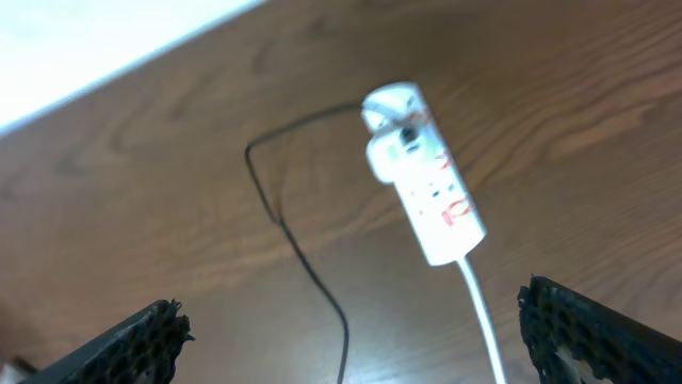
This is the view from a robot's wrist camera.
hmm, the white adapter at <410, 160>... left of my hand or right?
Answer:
right
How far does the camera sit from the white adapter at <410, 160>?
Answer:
~35.1 centimetres
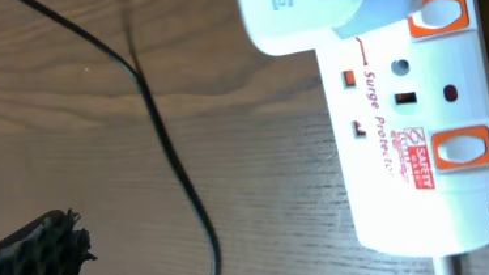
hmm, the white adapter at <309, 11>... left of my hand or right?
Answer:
right
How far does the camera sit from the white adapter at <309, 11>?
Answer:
~14.7 centimetres
